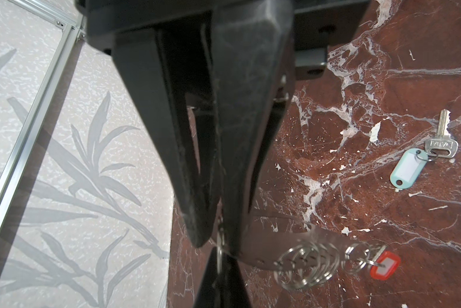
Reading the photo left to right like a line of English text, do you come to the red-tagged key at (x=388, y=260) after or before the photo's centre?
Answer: after
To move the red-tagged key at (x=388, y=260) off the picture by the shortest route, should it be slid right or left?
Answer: right
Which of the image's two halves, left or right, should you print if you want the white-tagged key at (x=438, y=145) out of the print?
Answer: left
